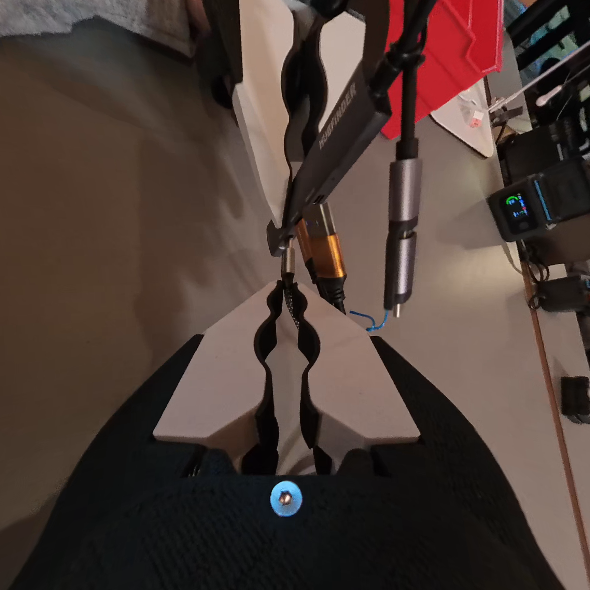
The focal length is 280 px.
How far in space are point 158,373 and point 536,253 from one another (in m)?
0.585

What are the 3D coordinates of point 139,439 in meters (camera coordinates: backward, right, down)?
(-0.062, -0.036, 0.034)

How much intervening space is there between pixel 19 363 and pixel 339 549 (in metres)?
0.160

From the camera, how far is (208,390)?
7.4 cm

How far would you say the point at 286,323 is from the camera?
7.96 inches

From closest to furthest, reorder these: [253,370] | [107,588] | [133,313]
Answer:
[107,588] → [253,370] → [133,313]

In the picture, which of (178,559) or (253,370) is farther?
(253,370)

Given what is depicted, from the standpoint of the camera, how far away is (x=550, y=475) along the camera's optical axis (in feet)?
1.115

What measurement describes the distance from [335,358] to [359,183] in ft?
0.768

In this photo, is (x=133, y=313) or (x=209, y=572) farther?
(x=133, y=313)

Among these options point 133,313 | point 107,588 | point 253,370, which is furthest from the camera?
point 133,313

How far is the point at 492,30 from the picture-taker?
0.258 m

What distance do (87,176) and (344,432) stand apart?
0.188m

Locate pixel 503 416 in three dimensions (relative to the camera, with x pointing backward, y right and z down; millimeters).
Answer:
(-316, 240, 140)

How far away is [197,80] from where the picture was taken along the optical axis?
0.208 m

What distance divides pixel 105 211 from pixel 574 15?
2.475 m

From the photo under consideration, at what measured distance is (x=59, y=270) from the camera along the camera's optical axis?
141 millimetres

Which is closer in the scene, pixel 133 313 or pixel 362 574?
pixel 362 574

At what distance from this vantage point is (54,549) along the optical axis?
0.044m

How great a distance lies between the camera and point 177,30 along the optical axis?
0.174m

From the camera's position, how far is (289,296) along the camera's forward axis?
13.6 cm

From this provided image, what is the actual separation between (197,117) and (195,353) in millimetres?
188

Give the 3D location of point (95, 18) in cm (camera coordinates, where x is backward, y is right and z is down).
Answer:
(-18.0, -12.6, -17.4)
